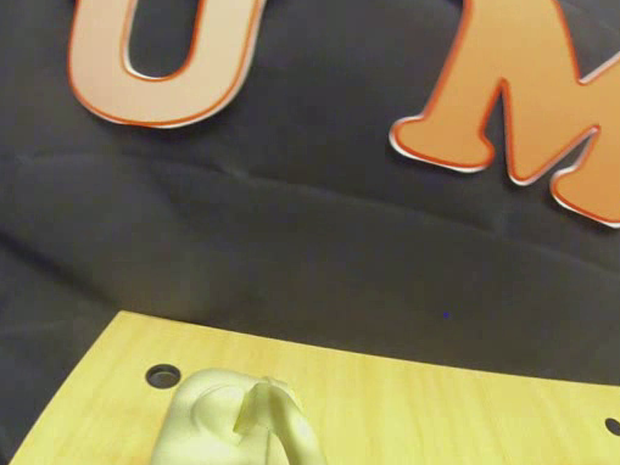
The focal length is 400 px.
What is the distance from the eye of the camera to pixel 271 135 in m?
0.477

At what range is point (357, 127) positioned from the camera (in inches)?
18.05

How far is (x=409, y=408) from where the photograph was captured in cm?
61.0

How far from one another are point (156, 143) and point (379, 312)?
445 millimetres

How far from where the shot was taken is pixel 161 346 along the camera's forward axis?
0.653m

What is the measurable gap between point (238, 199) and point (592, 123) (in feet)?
1.609

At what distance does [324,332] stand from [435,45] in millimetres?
529

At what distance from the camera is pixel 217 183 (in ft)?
1.700

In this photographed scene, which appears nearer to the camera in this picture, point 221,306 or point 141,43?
point 141,43

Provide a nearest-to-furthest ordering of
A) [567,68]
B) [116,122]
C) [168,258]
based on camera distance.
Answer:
[567,68]
[116,122]
[168,258]

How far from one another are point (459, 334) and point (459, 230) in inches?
8.87

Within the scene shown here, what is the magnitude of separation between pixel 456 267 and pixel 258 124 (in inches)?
13.94

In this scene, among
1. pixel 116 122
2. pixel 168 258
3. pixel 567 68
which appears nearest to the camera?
pixel 567 68

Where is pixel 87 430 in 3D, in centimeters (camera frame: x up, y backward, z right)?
(-29.9, -42.5, -33.1)

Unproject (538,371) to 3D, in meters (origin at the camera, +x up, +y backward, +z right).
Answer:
(-0.293, -0.636, 0.463)

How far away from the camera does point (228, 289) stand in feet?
2.014

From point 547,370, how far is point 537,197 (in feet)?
1.417

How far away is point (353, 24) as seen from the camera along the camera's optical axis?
1.287ft

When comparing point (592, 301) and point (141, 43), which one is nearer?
point (141, 43)

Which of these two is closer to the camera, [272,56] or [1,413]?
[272,56]

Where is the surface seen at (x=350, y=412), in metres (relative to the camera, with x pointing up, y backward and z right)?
(-0.338, -0.584, 0.067)

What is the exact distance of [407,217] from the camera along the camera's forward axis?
0.514m

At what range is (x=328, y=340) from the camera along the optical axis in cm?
65.5
